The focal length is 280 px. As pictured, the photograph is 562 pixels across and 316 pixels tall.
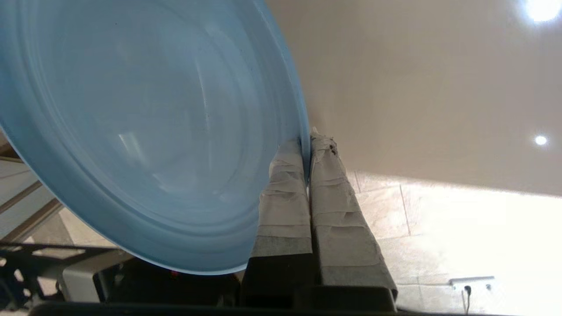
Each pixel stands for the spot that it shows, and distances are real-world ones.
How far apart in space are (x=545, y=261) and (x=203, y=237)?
1809mm

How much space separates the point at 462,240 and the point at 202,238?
1.529 m

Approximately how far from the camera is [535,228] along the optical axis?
4.117ft

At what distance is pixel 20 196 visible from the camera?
1160mm

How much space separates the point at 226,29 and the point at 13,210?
1474 mm

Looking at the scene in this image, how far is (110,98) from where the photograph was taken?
0.193 meters

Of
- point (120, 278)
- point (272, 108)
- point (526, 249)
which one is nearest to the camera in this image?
point (272, 108)

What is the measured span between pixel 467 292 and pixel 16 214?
2212 millimetres

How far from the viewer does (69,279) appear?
438 mm

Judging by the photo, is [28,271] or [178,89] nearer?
[178,89]

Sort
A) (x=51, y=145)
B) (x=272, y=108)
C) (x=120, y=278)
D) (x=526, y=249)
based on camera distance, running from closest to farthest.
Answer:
(x=272, y=108), (x=51, y=145), (x=120, y=278), (x=526, y=249)

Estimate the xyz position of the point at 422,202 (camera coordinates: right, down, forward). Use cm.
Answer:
(64.3, 19.6, 128.0)

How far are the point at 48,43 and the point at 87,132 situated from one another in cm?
6.0

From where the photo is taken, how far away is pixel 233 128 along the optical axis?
0.177 m

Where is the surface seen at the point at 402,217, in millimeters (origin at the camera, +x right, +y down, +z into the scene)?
(580, 278, 1347)

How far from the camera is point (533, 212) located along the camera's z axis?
1.217 m

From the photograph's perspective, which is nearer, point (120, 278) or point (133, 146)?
point (133, 146)

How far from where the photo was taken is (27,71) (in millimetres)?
173

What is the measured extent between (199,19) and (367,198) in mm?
1279

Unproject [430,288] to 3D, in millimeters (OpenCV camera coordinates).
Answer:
(846, 738, 1589)

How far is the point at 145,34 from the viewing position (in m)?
0.167

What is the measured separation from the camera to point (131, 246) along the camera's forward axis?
20.3 centimetres

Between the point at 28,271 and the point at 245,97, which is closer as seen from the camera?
the point at 245,97
